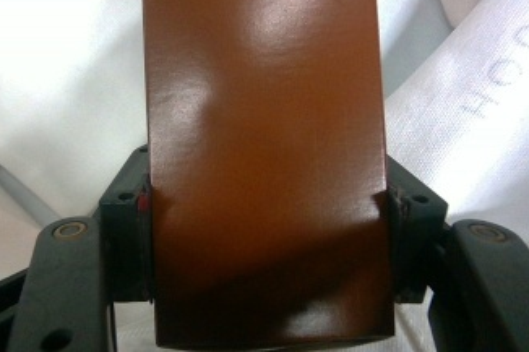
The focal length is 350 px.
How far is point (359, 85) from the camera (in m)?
0.084
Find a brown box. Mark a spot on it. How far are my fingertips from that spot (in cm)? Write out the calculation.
Where the fingertips would meet: at (255, 163), depth: about 11.2 cm
Brown box: at (265, 143), depth: about 8.4 cm
Ahead = object depth - fingertip depth = 8.4 - 11.2 = -2.8 cm
Right of the fingertips: about 0.0 cm
Down from the fingertips: about -0.5 cm
Straight-line distance = sqrt(ahead^2 + right^2 + down^2) = sqrt((-2.8)^2 + 0.0^2 + (-0.5)^2) = 2.8 cm
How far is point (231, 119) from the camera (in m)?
0.085
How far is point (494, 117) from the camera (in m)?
0.116
